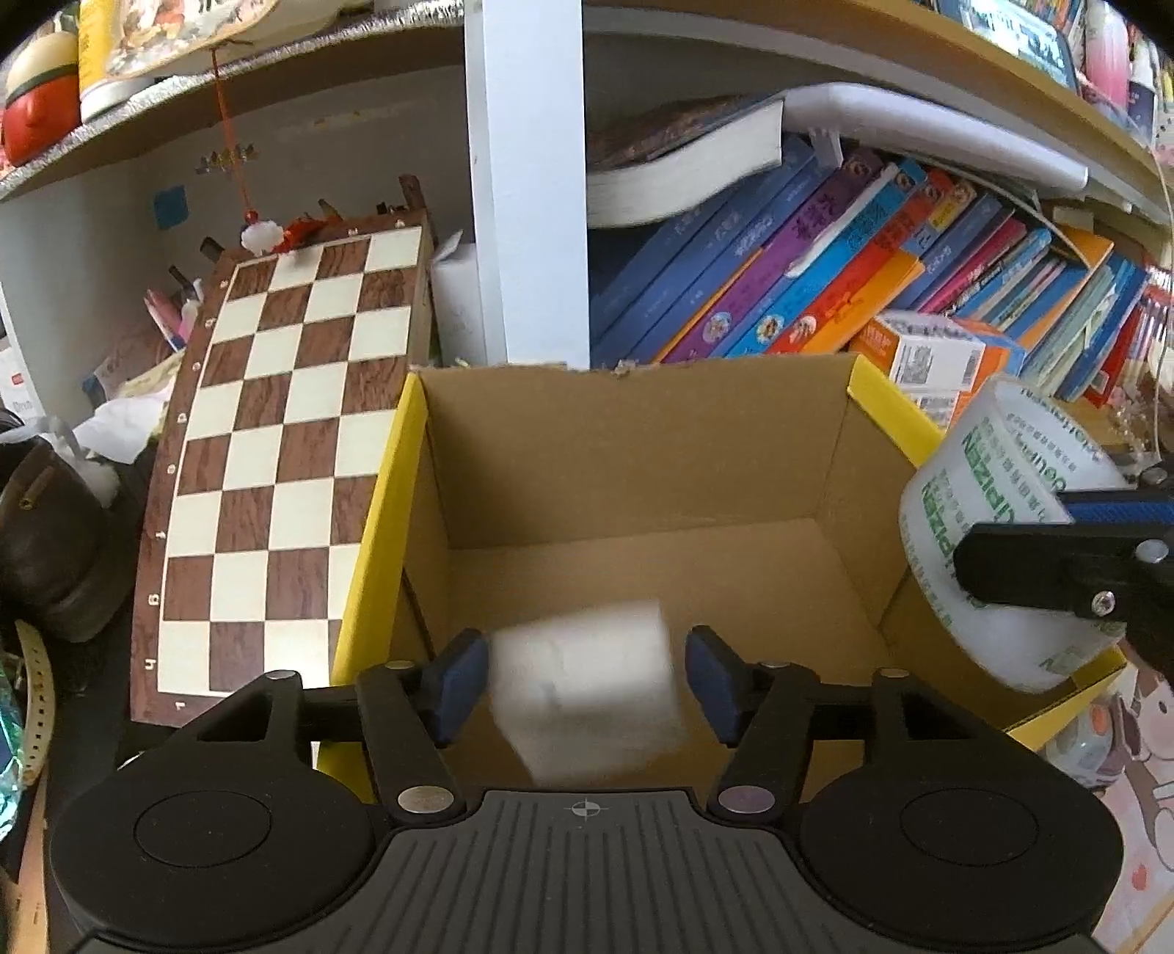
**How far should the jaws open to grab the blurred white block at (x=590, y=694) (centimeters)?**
roughly 8.9 centimeters

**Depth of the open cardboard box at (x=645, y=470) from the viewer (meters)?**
roughly 0.297 meters

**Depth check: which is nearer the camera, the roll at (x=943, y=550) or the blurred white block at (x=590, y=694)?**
the roll

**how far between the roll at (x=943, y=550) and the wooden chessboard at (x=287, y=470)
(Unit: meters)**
roughly 0.249 meters

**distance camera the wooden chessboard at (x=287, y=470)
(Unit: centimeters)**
roughly 22.2 centimeters

